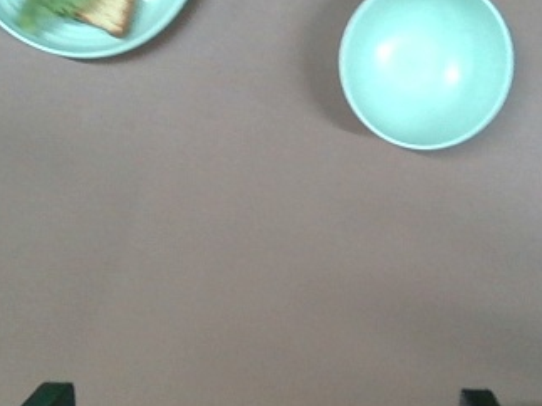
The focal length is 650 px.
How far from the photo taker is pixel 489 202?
0.57m

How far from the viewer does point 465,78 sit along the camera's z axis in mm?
532

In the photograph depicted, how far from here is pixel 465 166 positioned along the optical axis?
1.850 feet

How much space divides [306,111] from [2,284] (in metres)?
0.31

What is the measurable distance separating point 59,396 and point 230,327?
456 mm

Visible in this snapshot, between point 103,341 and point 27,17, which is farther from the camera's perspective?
point 103,341

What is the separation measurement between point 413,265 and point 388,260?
0.076 feet

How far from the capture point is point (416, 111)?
541 millimetres

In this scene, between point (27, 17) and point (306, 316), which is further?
point (306, 316)

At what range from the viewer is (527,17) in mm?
539

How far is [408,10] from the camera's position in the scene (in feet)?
1.72

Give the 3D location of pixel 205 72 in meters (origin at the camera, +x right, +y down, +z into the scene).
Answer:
(-0.056, -0.112, 0.560)

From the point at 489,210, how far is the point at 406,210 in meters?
0.07

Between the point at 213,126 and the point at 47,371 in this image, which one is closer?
the point at 213,126

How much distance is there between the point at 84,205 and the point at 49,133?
70 mm

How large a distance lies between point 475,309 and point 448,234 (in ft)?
0.25

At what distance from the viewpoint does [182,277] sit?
0.59 m

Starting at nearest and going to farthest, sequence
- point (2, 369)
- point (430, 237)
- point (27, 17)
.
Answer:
point (27, 17) → point (430, 237) → point (2, 369)

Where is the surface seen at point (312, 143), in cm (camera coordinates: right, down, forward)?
(3.7, -5.2, 56.6)

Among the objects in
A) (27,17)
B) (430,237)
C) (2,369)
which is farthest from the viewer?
(2,369)

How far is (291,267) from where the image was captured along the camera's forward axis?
0.59 metres

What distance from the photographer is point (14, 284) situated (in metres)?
0.60

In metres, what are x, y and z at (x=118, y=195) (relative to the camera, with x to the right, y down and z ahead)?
(-0.133, -0.007, 0.581)
